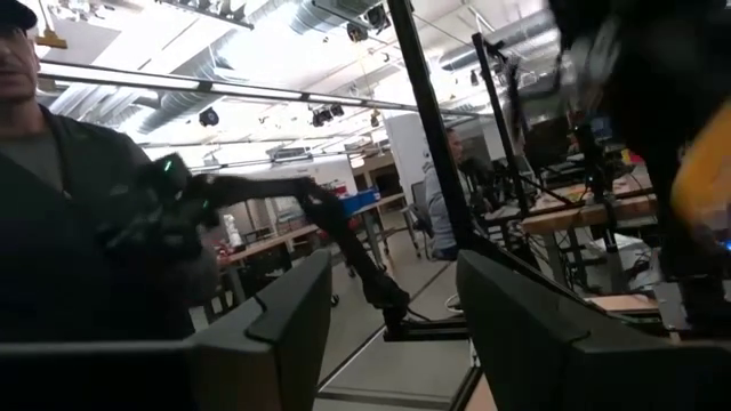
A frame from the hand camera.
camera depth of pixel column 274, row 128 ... 18 feet.
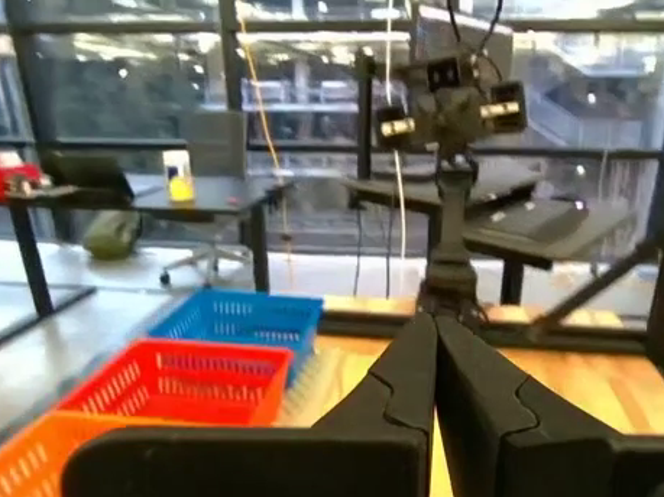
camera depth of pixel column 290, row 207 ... 9 feet.
